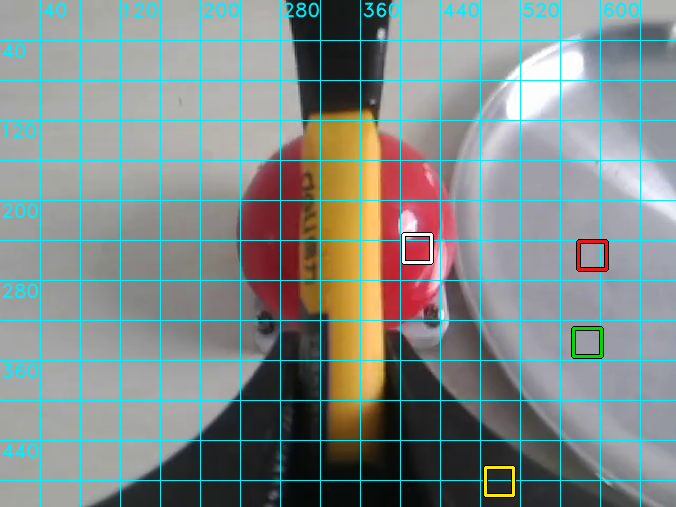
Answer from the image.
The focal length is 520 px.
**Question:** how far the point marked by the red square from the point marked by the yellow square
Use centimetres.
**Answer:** Approx. 23.1 centimeters

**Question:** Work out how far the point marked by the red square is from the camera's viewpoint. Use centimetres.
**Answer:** Approx. 26.5 centimeters

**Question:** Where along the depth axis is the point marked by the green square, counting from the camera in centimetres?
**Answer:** Approx. 24.5 centimeters

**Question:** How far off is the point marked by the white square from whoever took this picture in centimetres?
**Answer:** Approx. 20.1 centimeters

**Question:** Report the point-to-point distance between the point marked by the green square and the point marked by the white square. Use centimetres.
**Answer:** Approx. 10.6 centimeters

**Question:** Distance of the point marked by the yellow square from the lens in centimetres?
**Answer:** Approx. 6.2 centimeters

